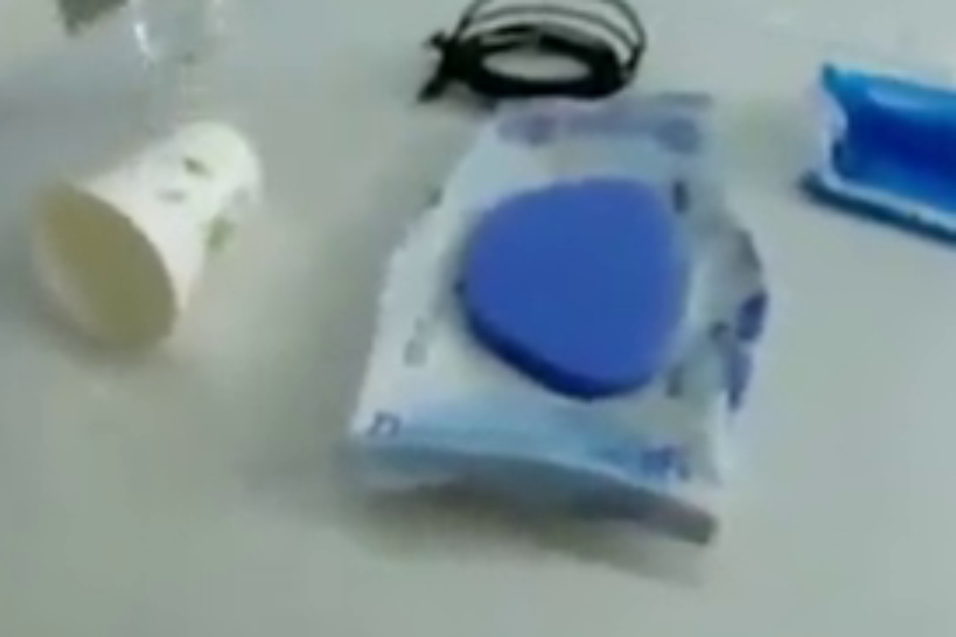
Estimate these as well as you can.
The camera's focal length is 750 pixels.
> If the blue lid were packed so it is in the same image column as the small blue packet near [943, 159], would that mean pushing it right?
yes
> After releasing the small blue packet near [943, 159], which way in the camera image should the wrist move to get to the blue lid, left or right?
left
